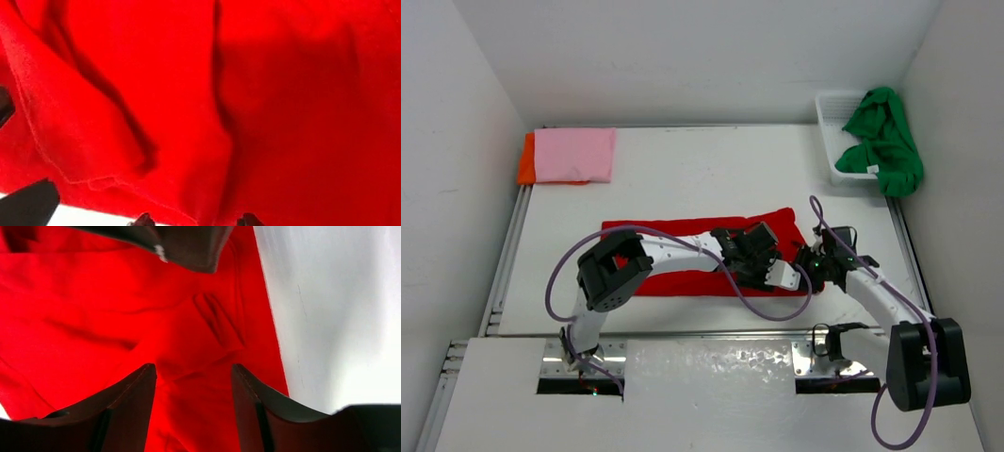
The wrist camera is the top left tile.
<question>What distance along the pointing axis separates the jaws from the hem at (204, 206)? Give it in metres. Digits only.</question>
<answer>0.011</answer>
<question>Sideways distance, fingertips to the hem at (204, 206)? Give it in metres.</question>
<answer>right: 0.004</answer>
